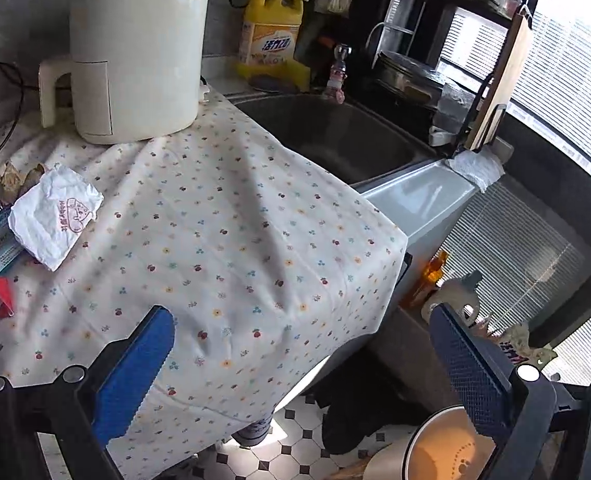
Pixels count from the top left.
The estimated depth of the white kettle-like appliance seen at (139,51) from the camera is 13 inches.
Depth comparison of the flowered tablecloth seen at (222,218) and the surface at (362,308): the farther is the surface at (362,308).
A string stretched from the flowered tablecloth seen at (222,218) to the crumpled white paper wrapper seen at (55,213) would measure 7 inches.
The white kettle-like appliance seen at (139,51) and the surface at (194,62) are 4 inches apart.
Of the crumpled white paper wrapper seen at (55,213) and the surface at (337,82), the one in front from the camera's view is the crumpled white paper wrapper seen at (55,213).
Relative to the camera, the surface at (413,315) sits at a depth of 39 inches.
